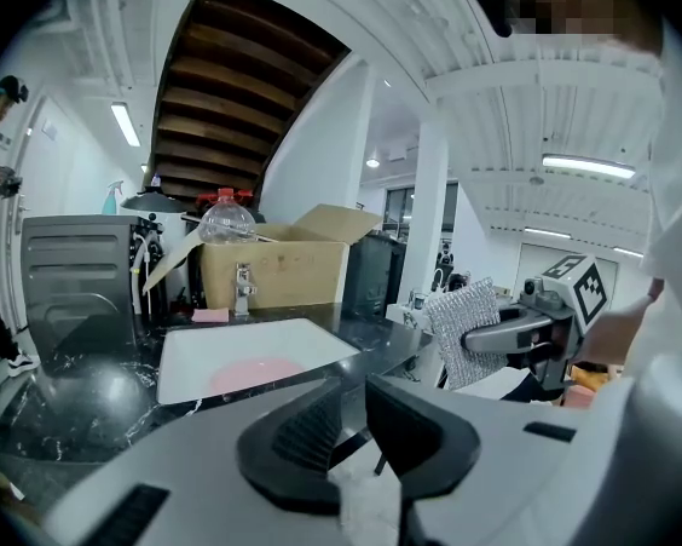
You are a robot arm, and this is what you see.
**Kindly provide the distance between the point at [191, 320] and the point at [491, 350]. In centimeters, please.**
66.2 cm

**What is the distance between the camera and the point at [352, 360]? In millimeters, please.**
405 mm

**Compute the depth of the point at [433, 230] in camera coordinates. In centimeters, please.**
152.0 cm

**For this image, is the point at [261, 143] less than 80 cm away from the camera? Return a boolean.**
false

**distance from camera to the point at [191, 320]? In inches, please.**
17.2 in

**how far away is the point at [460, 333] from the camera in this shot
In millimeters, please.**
180 mm

